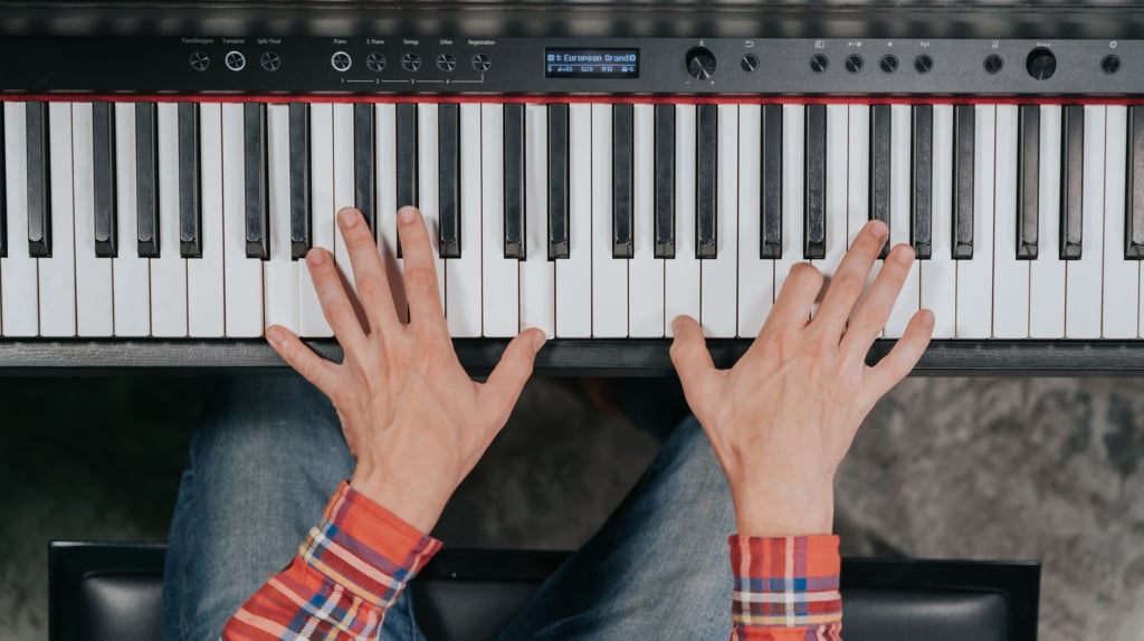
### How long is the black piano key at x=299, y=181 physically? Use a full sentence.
In the real world, the longest dimension of the black piano key at x=299, y=181 is about 9.9 centimeters.

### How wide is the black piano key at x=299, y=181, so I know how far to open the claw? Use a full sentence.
The real width of the black piano key at x=299, y=181 is roughly 1.2 centimeters.

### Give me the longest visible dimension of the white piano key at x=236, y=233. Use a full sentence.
The object referred to as the white piano key at x=236, y=233 is roughly 15.0 centimeters long.

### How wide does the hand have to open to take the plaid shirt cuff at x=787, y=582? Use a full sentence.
The width of the plaid shirt cuff at x=787, y=582 is 6.3 centimeters.

